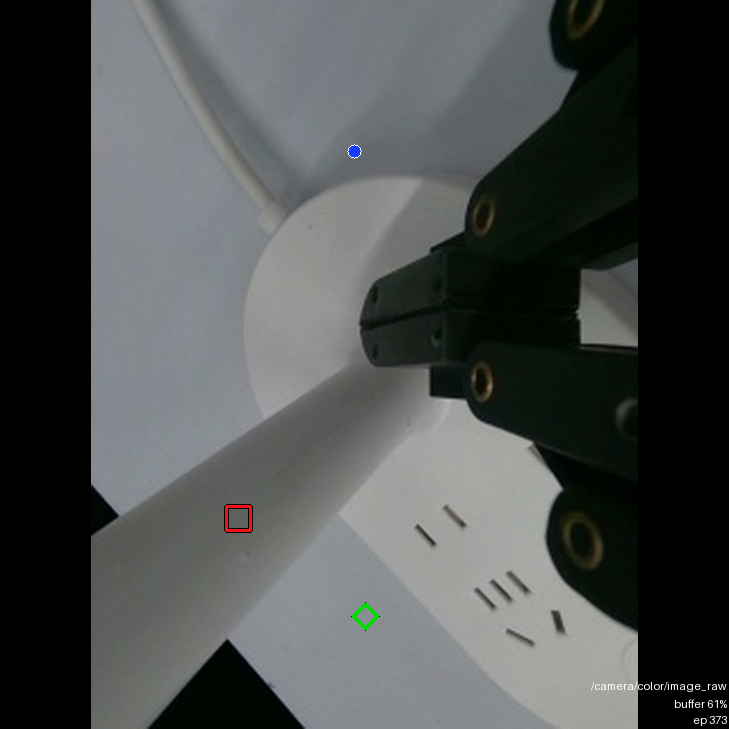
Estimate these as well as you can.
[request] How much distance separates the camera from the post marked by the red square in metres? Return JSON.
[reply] {"answer_m": 0.070}
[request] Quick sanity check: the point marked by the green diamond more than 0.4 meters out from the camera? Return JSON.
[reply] {"answer": false}
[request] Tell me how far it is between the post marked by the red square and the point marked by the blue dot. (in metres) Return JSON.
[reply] {"answer_m": 0.114}
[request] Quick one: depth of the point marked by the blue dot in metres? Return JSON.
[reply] {"answer_m": 0.146}
